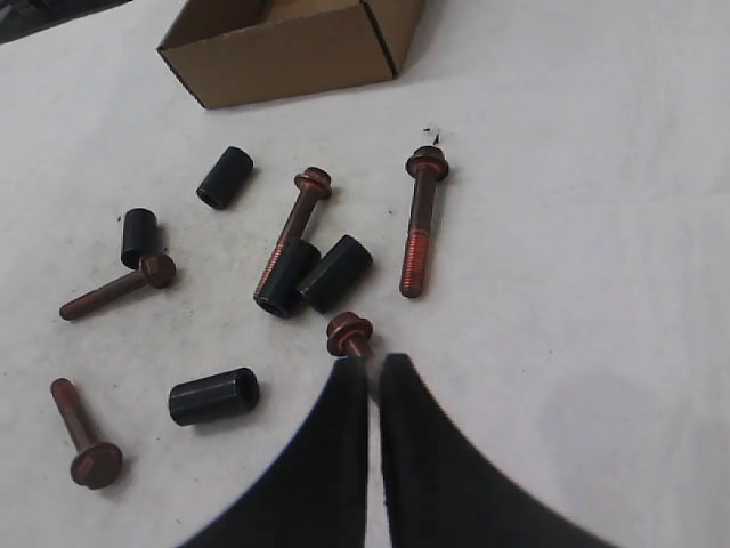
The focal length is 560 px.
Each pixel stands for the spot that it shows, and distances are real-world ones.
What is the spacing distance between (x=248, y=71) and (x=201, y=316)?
158 mm

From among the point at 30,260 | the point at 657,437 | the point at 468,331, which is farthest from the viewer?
the point at 30,260

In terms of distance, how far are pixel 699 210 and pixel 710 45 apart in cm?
9.4

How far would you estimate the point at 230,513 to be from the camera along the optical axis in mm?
74

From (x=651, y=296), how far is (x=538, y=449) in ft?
0.222

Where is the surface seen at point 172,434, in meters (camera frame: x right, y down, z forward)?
(-0.085, 0.079, 0.242)

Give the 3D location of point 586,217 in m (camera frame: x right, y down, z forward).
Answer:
(0.088, -0.013, 0.228)

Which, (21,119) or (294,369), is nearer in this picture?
(294,369)

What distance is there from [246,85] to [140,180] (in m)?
0.094

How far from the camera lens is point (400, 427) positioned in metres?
0.099

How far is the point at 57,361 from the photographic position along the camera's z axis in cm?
29.6

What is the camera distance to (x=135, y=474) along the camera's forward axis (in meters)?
0.237

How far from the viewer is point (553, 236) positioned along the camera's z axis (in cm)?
22.8

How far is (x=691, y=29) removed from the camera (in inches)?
10.39

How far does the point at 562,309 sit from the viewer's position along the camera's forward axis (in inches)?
8.21

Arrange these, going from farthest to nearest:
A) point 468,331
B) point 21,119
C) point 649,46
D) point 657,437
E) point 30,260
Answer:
1. point 21,119
2. point 30,260
3. point 649,46
4. point 468,331
5. point 657,437

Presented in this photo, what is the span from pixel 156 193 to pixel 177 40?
9.7 centimetres

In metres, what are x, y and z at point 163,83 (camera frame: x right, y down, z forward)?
(-0.161, -0.129, 0.439)

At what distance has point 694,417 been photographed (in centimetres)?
17.2

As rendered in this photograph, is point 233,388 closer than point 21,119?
Yes

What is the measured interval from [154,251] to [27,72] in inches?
15.10

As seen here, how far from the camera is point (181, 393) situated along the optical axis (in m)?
0.235

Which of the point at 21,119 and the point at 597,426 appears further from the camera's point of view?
the point at 21,119
